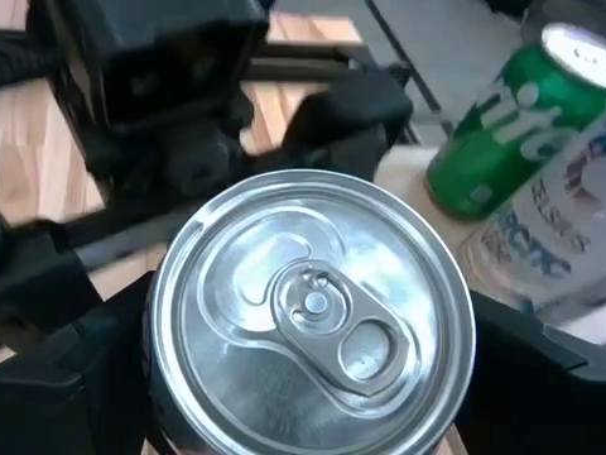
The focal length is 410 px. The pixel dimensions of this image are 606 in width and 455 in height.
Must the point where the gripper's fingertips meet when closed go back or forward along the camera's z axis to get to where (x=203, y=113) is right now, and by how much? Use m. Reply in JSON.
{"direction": "forward", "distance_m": 0.029}

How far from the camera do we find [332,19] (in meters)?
0.734

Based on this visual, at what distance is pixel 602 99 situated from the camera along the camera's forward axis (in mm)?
226

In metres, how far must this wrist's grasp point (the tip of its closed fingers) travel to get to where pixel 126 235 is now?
0.064

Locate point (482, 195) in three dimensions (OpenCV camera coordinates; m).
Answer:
(0.120, -0.022, 0.286)

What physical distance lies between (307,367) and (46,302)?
80 millimetres

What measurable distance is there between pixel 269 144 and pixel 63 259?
42.2cm

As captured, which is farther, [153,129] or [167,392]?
[153,129]

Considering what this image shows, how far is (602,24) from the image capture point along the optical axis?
9.057 feet

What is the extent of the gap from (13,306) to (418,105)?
7.249ft

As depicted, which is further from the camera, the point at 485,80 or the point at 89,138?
the point at 485,80

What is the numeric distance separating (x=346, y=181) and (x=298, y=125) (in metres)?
0.089

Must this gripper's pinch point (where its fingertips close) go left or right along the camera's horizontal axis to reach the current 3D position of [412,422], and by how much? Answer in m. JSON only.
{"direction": "right", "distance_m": 0.018}

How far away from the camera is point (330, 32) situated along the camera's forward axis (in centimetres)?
70.3

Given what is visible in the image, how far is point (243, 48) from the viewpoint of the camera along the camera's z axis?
0.387 feet

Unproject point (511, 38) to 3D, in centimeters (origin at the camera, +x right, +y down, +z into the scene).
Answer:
(138.3, -125.8, 283.0)

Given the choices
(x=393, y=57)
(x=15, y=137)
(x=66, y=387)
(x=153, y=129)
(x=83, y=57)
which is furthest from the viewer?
(x=393, y=57)

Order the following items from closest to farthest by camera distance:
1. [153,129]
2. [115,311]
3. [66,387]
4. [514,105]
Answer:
[66,387], [115,311], [153,129], [514,105]

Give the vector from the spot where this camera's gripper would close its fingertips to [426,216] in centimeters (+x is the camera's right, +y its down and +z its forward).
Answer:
(8.8, -2.5, 19.7)

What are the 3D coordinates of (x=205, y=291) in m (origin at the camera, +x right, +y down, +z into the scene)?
(-0.018, 0.012, 0.074)

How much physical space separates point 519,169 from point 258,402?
0.247 m

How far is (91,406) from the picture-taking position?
6.1cm

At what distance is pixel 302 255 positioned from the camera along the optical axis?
79 mm

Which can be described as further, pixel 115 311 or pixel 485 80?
pixel 485 80

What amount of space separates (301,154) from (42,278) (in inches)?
3.85

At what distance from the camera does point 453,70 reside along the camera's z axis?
2.384 meters

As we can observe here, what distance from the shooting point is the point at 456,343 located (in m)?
0.077
